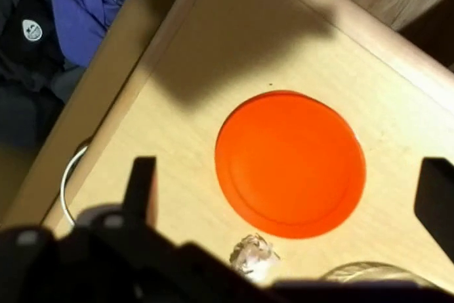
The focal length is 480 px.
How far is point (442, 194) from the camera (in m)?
0.143
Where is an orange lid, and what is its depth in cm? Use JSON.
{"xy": [288, 154], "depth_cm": 48.7}
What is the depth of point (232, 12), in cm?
48.3
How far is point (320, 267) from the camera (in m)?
0.515
